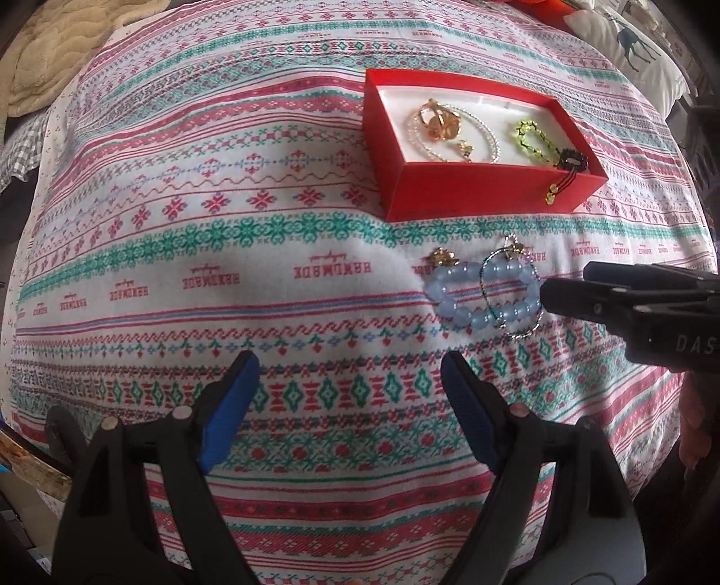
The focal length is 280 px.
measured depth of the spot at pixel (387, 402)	134 millimetres.
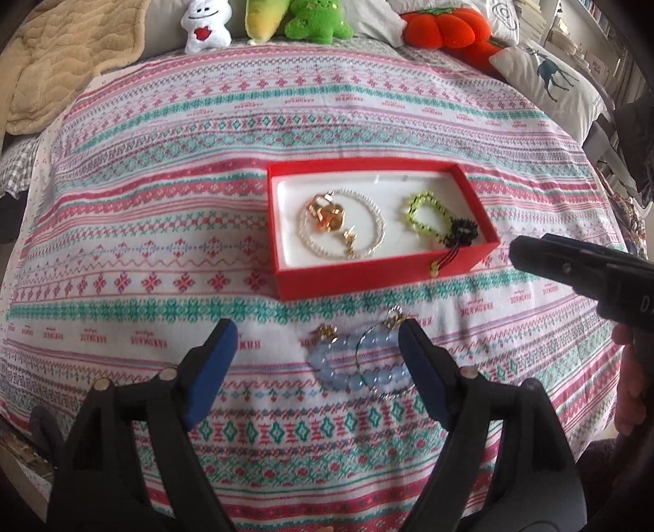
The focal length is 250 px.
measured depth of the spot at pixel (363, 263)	153 millimetres.
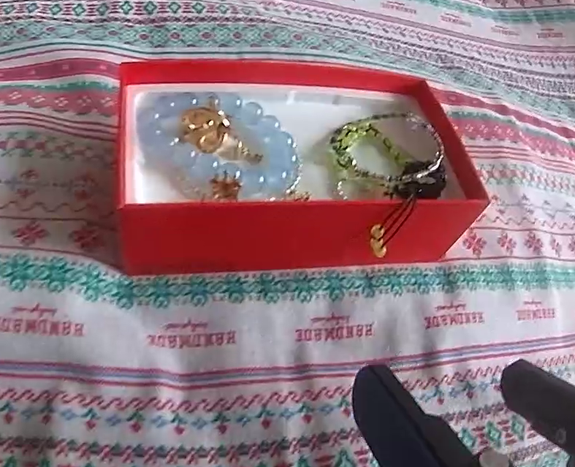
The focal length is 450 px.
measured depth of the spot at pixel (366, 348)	222 millimetres.
